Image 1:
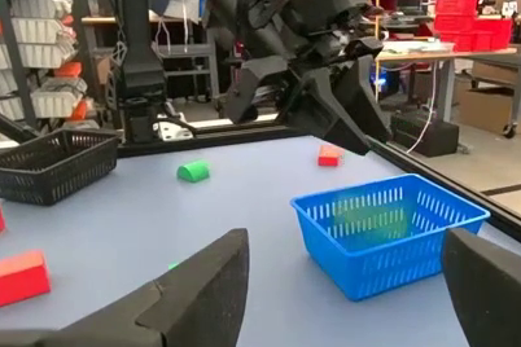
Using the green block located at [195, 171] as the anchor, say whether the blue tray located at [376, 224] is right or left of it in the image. right
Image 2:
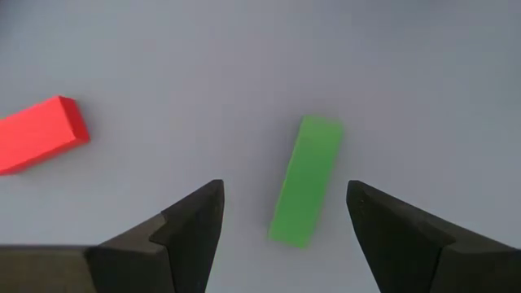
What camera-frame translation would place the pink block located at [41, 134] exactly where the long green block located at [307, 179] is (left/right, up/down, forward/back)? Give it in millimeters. right: 158, then down: 26, then back: 5
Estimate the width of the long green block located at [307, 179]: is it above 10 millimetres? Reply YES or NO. YES
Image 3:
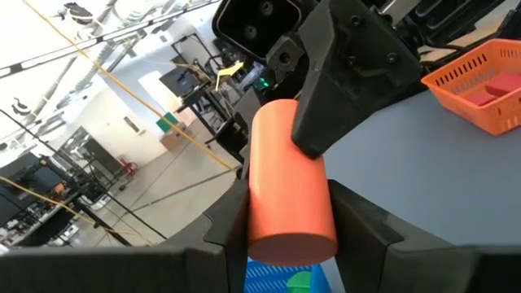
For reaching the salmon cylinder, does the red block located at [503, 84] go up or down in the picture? down
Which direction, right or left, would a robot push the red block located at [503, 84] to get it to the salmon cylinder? left
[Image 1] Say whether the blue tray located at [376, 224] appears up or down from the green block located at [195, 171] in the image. down
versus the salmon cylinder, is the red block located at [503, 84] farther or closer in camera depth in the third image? farther
